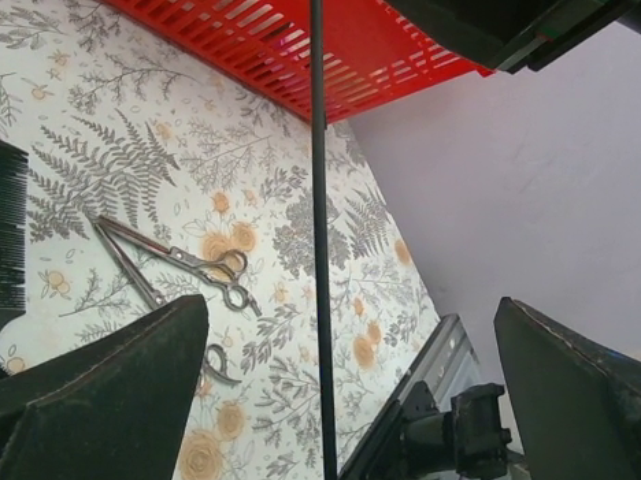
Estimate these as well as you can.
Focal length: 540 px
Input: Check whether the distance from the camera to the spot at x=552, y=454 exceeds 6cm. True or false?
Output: True
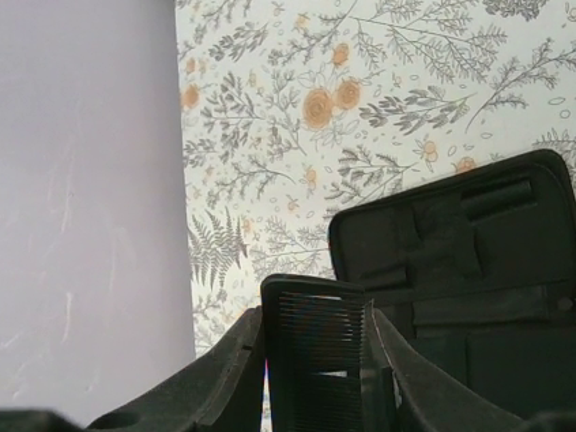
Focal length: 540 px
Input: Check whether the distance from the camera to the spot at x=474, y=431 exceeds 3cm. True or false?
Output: True
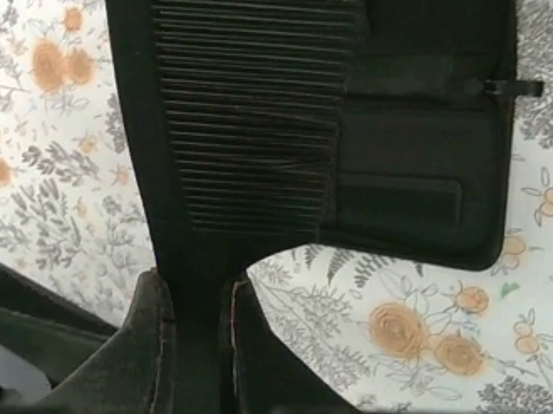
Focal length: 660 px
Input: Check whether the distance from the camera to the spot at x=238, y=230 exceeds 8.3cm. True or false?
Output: True
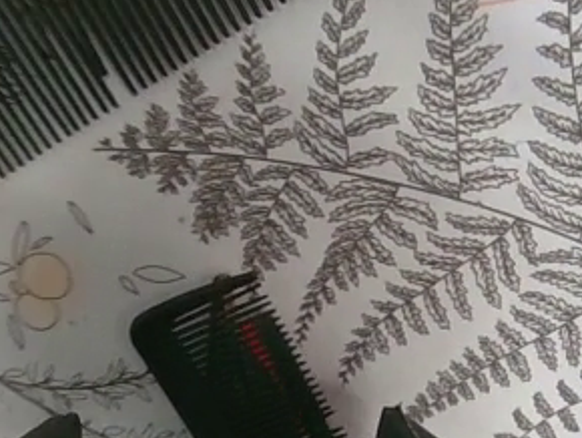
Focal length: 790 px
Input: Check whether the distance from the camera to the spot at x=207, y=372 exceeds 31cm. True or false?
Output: False
